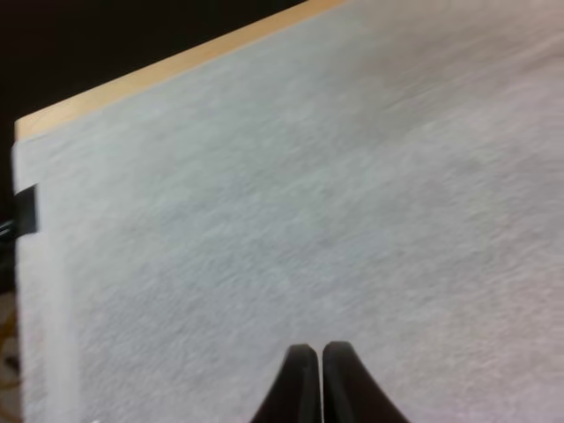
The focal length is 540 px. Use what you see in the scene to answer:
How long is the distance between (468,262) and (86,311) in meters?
0.365

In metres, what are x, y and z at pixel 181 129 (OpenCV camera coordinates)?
(-0.133, -0.111, 0.647)

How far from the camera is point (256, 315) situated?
0.490 m

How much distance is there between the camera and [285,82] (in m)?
0.653

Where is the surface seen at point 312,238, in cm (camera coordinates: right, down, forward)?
(1.9, 1.7, 52.3)

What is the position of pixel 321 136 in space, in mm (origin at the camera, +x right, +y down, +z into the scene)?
(31, -94, 593)

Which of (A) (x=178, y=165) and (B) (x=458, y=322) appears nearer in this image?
(B) (x=458, y=322)

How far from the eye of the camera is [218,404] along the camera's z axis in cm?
45.1

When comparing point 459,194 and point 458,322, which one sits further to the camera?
point 459,194

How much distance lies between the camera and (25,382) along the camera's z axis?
19.64 inches

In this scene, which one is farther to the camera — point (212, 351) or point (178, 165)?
point (178, 165)

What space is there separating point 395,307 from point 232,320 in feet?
0.484

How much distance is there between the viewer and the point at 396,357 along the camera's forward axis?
0.443 meters

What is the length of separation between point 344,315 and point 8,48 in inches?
28.50

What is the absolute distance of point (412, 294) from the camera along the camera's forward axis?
47.0 cm

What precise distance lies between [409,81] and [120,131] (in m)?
0.353

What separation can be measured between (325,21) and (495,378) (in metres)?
0.486

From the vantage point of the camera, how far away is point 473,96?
576 millimetres

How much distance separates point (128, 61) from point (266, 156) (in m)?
0.322

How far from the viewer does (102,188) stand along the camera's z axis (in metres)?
0.621

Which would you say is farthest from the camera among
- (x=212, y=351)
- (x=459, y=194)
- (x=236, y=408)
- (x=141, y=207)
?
(x=141, y=207)

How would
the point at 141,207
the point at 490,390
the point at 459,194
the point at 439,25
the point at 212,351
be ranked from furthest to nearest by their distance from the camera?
the point at 439,25
the point at 141,207
the point at 459,194
the point at 212,351
the point at 490,390

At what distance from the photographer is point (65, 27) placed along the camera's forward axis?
2.786 feet
